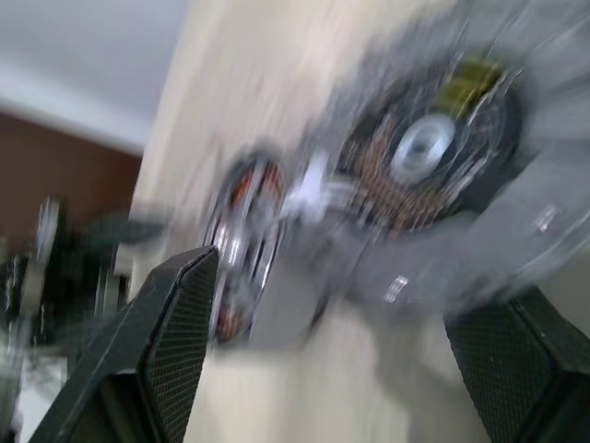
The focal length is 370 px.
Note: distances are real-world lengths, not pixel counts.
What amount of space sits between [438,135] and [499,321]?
0.04 metres

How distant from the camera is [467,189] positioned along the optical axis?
7.4 centimetres

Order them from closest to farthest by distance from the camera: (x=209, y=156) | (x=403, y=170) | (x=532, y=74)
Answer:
(x=532, y=74) < (x=403, y=170) < (x=209, y=156)

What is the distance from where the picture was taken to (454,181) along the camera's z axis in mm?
77

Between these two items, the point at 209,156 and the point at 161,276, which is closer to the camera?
the point at 161,276

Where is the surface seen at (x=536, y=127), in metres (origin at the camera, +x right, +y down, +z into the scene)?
(0.046, -0.017, 0.066)

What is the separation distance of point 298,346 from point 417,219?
3.18 inches

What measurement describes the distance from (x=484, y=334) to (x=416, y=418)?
0.131ft

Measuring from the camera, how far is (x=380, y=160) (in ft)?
0.31

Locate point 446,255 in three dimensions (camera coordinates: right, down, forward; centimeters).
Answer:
(3.2, 0.7, 7.4)

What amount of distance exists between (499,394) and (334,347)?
68 millimetres

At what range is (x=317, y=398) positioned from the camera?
0.13 metres

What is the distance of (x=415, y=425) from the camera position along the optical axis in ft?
0.32

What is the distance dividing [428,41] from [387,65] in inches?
0.50

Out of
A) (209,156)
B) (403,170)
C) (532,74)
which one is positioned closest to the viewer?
(532,74)

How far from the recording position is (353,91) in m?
0.11

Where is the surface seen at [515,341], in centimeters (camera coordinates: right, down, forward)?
(4.1, 2.2, 6.5)

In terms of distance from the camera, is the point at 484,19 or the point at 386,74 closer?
the point at 484,19

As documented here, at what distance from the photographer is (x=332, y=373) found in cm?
13.0

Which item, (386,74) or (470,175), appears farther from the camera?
(386,74)

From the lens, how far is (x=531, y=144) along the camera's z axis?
6.6 cm

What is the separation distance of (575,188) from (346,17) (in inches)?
6.19

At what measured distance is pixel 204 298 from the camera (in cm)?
8.9
